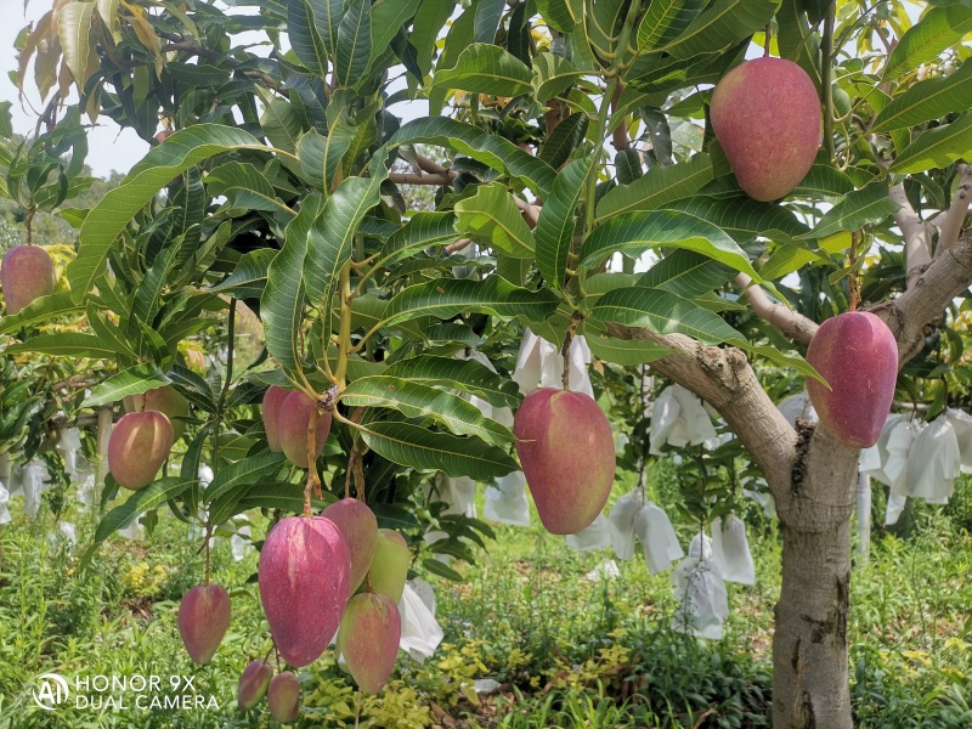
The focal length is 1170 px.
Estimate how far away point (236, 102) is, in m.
1.41
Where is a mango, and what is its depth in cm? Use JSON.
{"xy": [304, 585], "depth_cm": 94.7}
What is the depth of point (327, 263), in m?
1.01
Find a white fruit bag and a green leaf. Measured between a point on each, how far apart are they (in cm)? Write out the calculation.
White fruit bag: at (418, 621), depth ≈ 188.6 cm
Green leaf: at (143, 192), depth ≈ 103.7 cm
Difference in the image plane ≈ 59.9 cm
Depth difference = 188.6 - 103.7 = 84.9 cm
Distance = sqrt(difference in the image plane^2 + depth difference^2) = sqrt(59.9^2 + 84.9^2) = 103.9 cm
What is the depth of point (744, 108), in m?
0.99
